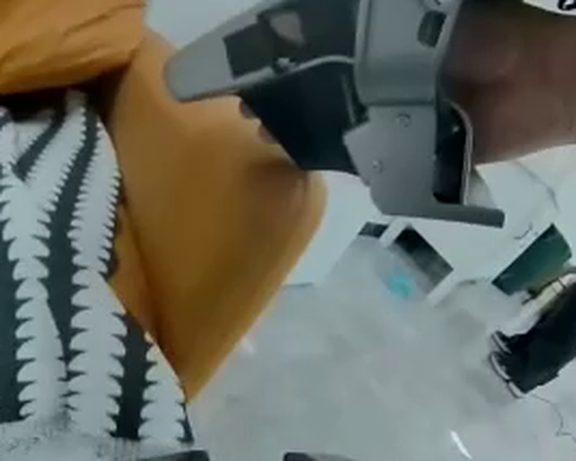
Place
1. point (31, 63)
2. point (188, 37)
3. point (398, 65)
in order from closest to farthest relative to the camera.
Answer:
point (398, 65)
point (31, 63)
point (188, 37)

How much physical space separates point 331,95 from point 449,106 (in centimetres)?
5.3

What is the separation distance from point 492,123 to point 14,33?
49.3 cm

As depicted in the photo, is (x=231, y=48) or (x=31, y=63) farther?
(x=31, y=63)

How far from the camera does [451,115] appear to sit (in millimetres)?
132

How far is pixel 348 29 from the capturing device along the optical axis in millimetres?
126

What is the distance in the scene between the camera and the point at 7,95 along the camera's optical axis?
1.270ft

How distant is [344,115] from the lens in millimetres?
162

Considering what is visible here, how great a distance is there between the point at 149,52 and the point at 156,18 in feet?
1.14

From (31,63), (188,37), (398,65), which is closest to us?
(398,65)

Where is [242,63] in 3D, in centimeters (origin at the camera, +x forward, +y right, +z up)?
(14.9, -2.0, 7.9)

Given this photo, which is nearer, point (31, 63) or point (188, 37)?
point (31, 63)

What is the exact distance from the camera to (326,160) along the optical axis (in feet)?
0.64

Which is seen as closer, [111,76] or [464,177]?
[464,177]

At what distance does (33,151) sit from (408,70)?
1.463 ft

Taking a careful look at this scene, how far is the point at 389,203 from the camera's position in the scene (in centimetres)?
15.7

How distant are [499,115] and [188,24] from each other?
778 millimetres

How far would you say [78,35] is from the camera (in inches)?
13.82

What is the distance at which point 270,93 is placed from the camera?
0.16 m

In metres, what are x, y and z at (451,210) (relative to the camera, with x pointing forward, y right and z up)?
(0.142, 0.073, 0.011)

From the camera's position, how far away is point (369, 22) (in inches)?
4.41

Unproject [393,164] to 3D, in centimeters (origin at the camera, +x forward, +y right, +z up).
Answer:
(14.4, 4.6, 2.9)

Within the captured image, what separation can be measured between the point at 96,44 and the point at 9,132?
0.530 ft
